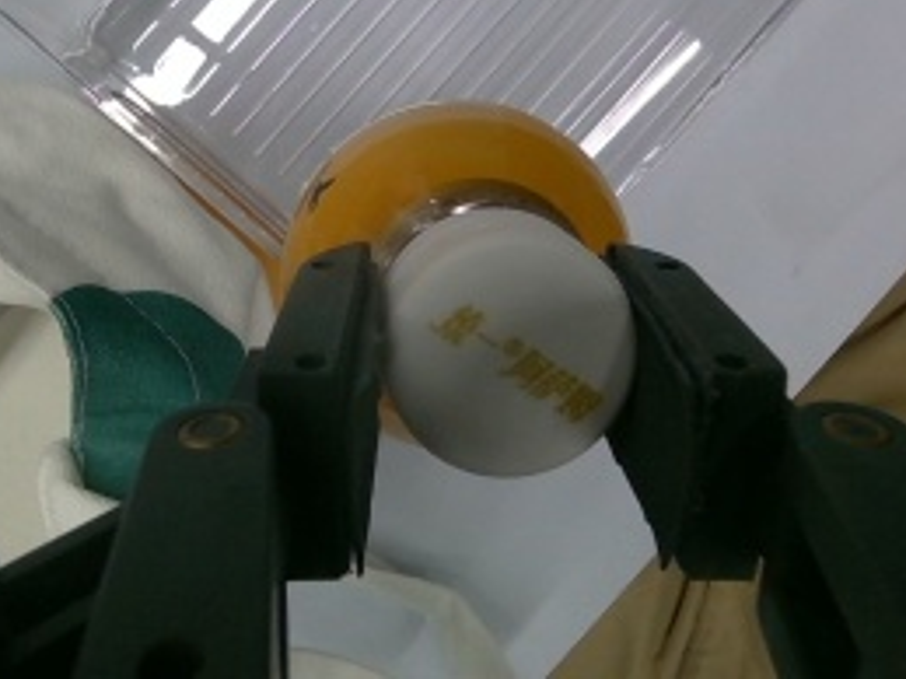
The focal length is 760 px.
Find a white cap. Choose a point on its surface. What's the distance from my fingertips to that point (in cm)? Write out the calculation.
Where the fingertips would meet: at (481, 309), depth: about 11.4 cm
White cap: at (512, 320), depth: about 9.0 cm
Forward = object depth - fingertip depth = 9.0 - 11.4 = -2.4 cm
Right of the fingertips: about 0.2 cm
Down from the fingertips: about 0.0 cm
Straight-line distance = sqrt(forward^2 + right^2 + down^2) = sqrt((-2.4)^2 + 0.2^2 + 0.0^2) = 2.4 cm
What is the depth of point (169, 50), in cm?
25.3
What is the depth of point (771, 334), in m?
0.30
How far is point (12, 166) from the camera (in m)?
0.17
